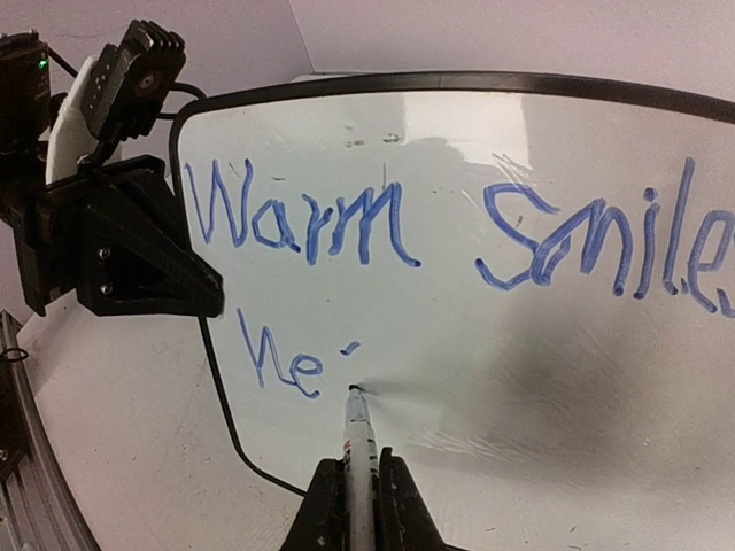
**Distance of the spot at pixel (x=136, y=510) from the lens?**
24 cm

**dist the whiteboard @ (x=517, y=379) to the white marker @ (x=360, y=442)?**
5 cm

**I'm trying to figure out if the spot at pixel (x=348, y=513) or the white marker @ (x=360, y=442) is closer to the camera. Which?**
The spot at pixel (x=348, y=513)

